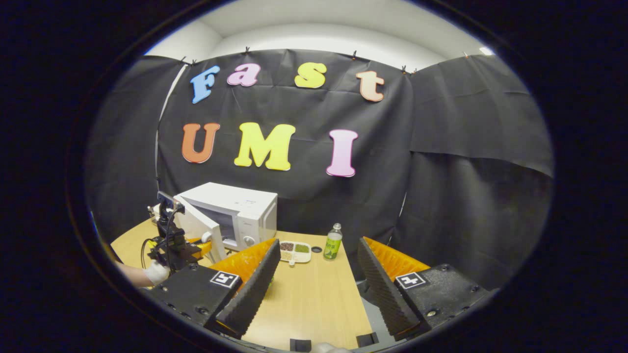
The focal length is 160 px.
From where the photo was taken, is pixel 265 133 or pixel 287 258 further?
pixel 265 133

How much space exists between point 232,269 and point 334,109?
96.0 cm

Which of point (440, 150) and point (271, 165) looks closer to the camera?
point (440, 150)

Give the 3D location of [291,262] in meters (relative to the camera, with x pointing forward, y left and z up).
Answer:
(0.572, 0.100, -0.392)

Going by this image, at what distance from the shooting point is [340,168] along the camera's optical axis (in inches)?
35.23

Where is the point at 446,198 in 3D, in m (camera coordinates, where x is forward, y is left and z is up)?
(0.552, -0.628, -0.098)

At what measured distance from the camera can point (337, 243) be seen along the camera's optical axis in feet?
1.991

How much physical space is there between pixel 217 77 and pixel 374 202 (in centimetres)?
145.3

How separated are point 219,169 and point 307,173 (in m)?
0.564

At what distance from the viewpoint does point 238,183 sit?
896 mm

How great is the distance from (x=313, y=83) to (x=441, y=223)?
1152 mm

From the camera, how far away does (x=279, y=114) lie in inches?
33.96

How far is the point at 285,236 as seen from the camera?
81.5 centimetres

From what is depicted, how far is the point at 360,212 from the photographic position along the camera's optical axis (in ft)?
3.056

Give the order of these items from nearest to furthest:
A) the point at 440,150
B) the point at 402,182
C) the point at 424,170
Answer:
the point at 440,150 → the point at 424,170 → the point at 402,182

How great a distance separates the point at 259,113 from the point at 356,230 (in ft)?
3.434

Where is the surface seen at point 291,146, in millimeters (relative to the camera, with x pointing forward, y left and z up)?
(897, 143, 227)

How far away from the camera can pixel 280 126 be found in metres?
0.879

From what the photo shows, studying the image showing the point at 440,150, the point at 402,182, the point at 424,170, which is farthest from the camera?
the point at 402,182

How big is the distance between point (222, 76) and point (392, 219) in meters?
1.615

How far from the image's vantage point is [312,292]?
16.19 inches

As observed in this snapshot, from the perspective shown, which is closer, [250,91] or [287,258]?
[287,258]

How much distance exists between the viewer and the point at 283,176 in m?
0.915
